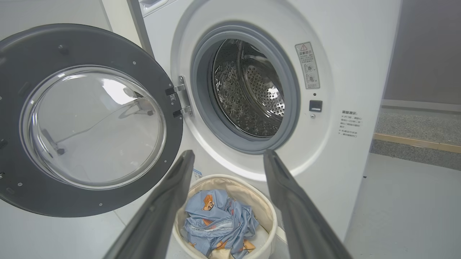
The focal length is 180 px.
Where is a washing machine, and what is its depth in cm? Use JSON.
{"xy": [261, 80], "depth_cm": 78.0}
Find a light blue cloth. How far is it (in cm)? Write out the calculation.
Location: (221, 224)
Edges: (185, 220), (256, 226)
Apparent size = √((256 - 185)² + (226 - 220)²) = 71 px
Actual size ≈ 19.8 cm
Distance from the camera = focal length · actual size / apparent size = 180 · 19.8 / 71 = 50.2 cm
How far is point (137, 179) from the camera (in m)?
0.484
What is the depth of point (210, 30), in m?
0.412
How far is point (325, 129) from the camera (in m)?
0.340
